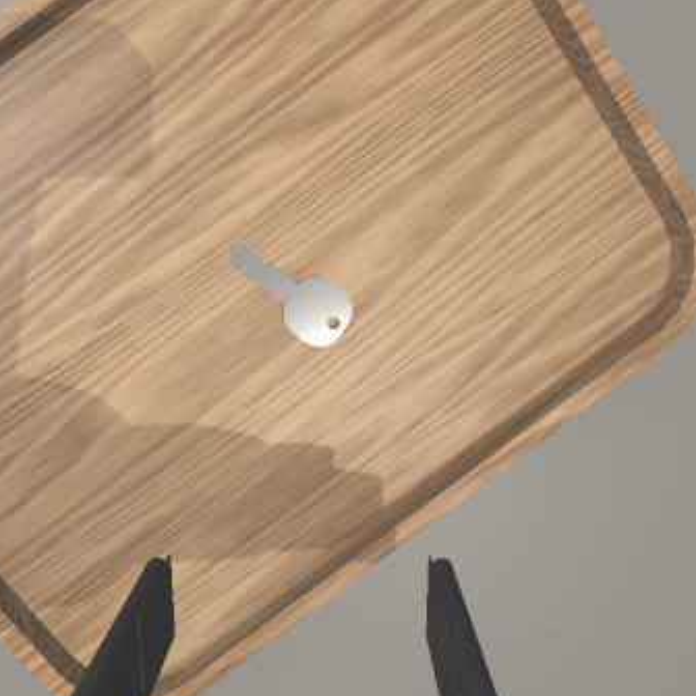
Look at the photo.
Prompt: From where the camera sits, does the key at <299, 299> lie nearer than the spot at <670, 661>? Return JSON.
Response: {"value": true}

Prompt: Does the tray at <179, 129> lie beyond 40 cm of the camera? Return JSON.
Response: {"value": false}

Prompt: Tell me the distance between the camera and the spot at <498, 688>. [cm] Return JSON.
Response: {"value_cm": 23.4}

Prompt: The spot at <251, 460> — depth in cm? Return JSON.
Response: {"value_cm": 21.2}

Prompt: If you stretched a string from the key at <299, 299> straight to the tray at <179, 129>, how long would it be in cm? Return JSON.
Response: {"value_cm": 6.4}

